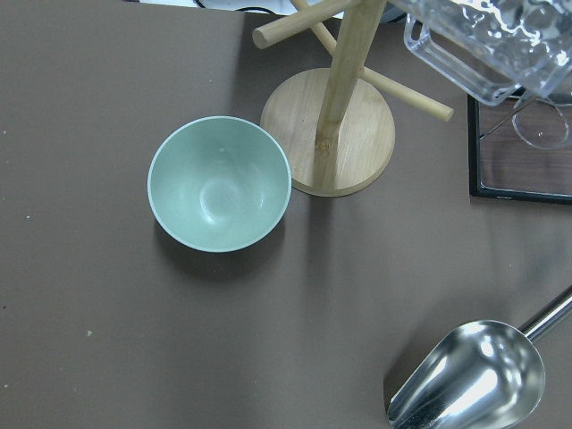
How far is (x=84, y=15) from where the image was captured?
19.27 inches

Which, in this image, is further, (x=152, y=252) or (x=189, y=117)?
(x=189, y=117)

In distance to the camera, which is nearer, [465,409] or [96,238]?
[465,409]

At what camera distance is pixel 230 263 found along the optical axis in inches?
16.84

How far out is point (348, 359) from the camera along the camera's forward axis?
16.14 inches

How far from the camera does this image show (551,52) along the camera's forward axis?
18.4 centimetres

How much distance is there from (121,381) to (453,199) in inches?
15.29

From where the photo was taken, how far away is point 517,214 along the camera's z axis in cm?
45.2

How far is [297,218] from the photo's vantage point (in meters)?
0.441

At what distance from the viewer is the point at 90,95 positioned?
46.6 cm

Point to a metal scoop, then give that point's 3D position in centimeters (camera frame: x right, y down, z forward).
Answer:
[470, 380], at (17.5, 16.0, 39.5)

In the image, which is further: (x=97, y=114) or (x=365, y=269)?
(x=97, y=114)

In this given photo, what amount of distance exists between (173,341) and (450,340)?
0.268 m

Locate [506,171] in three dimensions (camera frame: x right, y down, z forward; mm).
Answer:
(241, -46, 455)

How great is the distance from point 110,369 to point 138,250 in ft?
0.385

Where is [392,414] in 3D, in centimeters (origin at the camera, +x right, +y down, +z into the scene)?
(10.1, 19.2, 39.3)

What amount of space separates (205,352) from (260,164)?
0.640ft

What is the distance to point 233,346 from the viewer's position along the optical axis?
1.341ft
